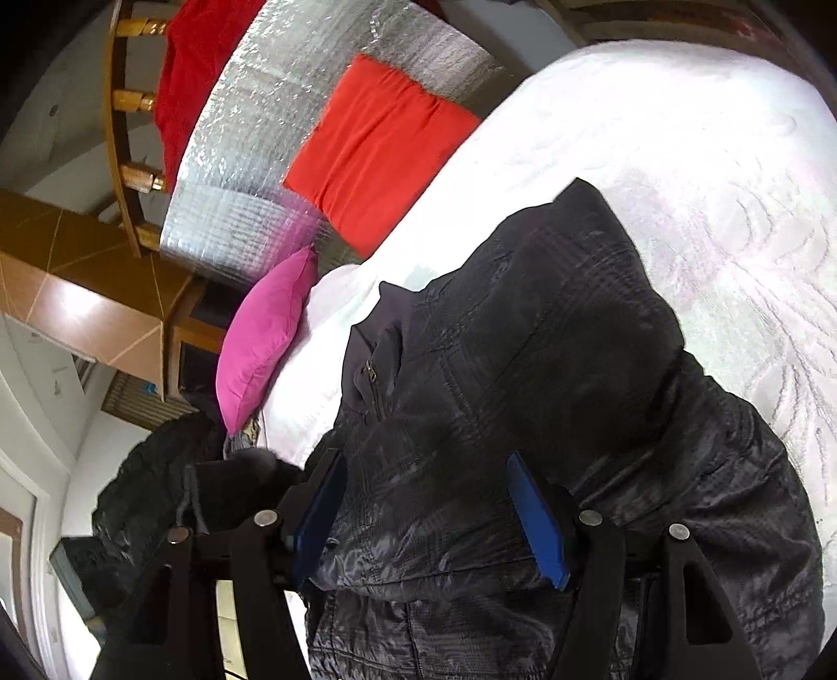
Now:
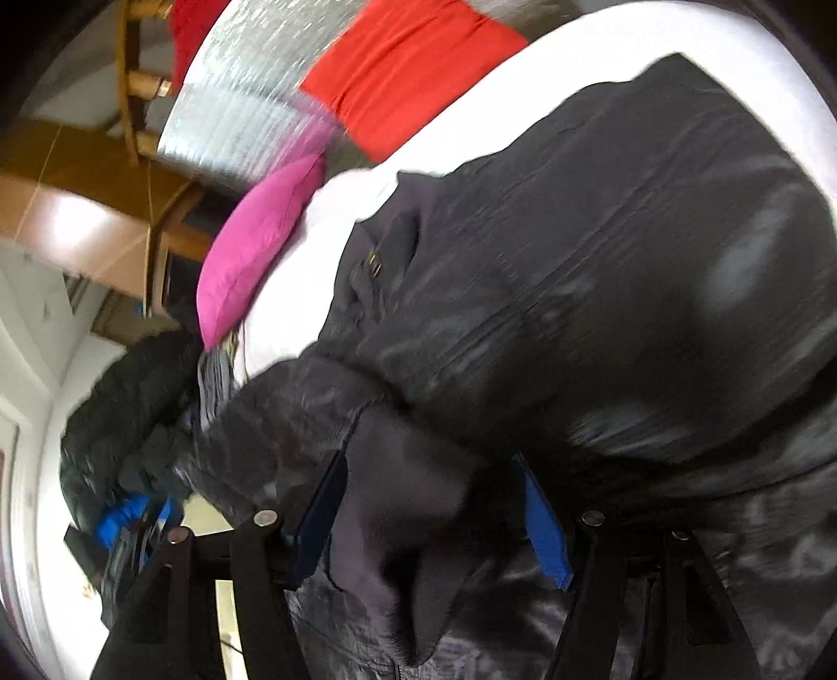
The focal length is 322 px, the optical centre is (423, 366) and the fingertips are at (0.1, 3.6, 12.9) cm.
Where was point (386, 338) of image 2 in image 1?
[384, 435]
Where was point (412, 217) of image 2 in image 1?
[395, 332]
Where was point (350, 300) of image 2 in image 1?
[356, 398]
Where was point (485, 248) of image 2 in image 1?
[445, 367]
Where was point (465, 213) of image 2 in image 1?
[433, 333]
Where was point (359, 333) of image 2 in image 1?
[366, 428]
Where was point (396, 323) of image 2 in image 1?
[391, 423]
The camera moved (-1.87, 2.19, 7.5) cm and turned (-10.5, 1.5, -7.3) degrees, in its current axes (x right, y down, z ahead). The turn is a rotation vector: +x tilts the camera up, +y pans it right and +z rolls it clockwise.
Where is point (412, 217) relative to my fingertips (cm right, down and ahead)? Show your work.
In image 1: (395, 332)
Lens distortion: too large to triangulate
Depth ≈ 24.8 cm
Right of the camera ≈ -1.0 cm
Down from the camera ≈ -12.4 cm
From the fingertips = (right, down, depth) − fingertips = (-1.0, -12.4, 24.8) − (0.1, 3.6, 12.9) = (-1.1, -16.0, 11.9) cm
Between the fingers? no
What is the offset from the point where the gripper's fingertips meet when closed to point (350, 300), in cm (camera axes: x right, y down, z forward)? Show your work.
In image 1: (356, 398)
Lens distortion: too large to triangulate
Depth ≈ 29.7 cm
Right of the camera ≈ -7.0 cm
Down from the camera ≈ -6.3 cm
From the fingertips = (right, down, depth) − fingertips = (-7.0, -6.3, 29.7) − (0.1, 3.6, 12.9) = (-7.1, -9.9, 16.8) cm
Between the fingers? no
